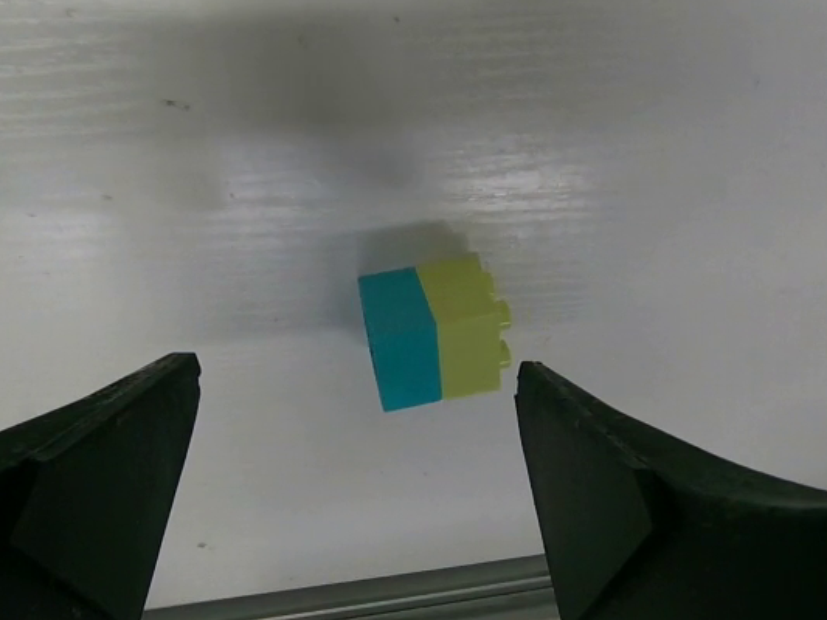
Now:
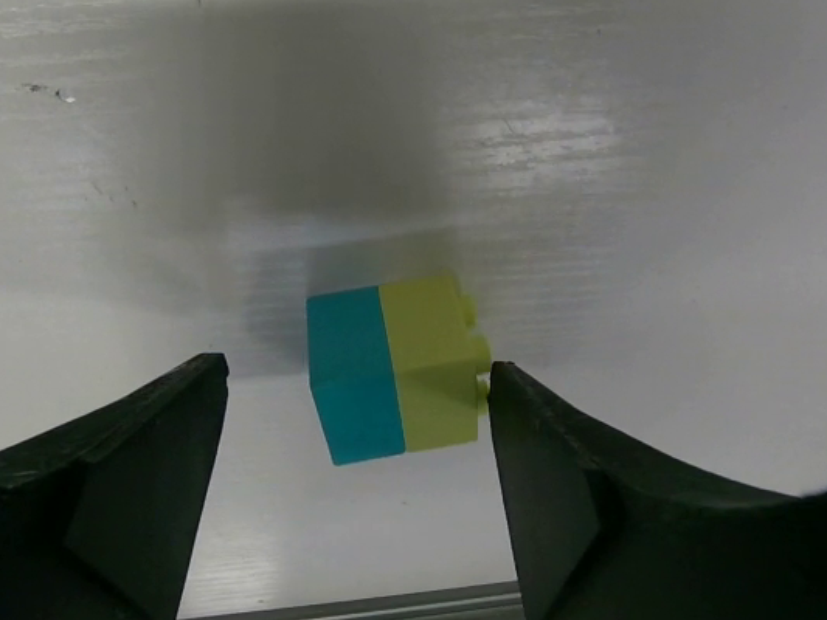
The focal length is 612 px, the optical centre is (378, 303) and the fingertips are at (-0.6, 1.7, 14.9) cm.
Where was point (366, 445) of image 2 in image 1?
[411, 394]
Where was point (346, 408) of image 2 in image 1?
[397, 359]
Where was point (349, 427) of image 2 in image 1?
[398, 378]
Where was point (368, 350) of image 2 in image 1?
[413, 313]
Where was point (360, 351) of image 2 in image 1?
[407, 313]
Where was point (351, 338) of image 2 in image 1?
[398, 305]
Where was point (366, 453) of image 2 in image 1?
[411, 400]
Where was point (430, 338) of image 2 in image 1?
[462, 304]
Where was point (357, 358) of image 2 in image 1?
[405, 319]
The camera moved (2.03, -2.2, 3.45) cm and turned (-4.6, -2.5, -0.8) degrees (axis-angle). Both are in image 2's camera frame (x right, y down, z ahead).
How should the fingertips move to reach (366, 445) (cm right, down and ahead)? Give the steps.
Same point in image 1: (411, 394)
Lens distortion: small
Corrected for the turn = (411, 394) rotated by (4.6, 2.5, 0.8) degrees = (437, 345)
Disparity in y = 345 - 445 = -100 px
Pixels from centre = 345 - 303 = 42 px
Depth = (focal length · move down - pixels from centre · move ahead) / disparity = (612 · (-2.2) - 42 · 3.45) / (-100) = (-1346.4 - 144.9) / (-100) = -1491.3 / (-100) = 14.9 cm
Right of the camera = (x - centre x) · depth / focal length = (366 - 378) · 14.9 / 612 = -0.3 cm
Down from the camera = (y - centre y) · depth / focal length = (445 - 303) · 14.9 / 612 = 3.5 cm
From the fingertips = (right, down, depth) - fingertips = (-0.3, 3.5, 14.9) - (-0.6, 1.7, 14.9) = (0.3, 1.8, 0.0) cm
Would the fingertips close on that exact spot? maybe
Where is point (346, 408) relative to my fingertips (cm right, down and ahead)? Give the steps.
Same point in image 1: (397, 359)
Lens distortion: small
Corrected for the turn = (397, 359) rotated by (4.6, 2.5, 0.8) degrees = (423, 310)
Disparity in y = 310 - 408 = -98 px
Pixels from centre = 310 - 303 = 7 px
Depth = (focal length · move down - pixels from centre · move ahead) / disparity = (612 · (-2.2) - 7 · 3.45) / (-98) = (-1346.4 - 24.15) / (-98) = -1370.55 / (-98) = 14.0 cm
Right of the camera = (x - centre x) · depth / focal length = (346 - 378) · 14.0 / 612 = -0.7 cm
Down from the camera = (y - centre y) · depth / focal length = (408 - 303) · 14.0 / 612 = 2.4 cm
From the fingertips = (right, down, depth) - fingertips = (-0.7, 2.4, 14.0) - (-0.6, 1.7, 14.9) = (-0.1, 0.7, -0.9) cm
Would the fingertips close on that exact spot? yes
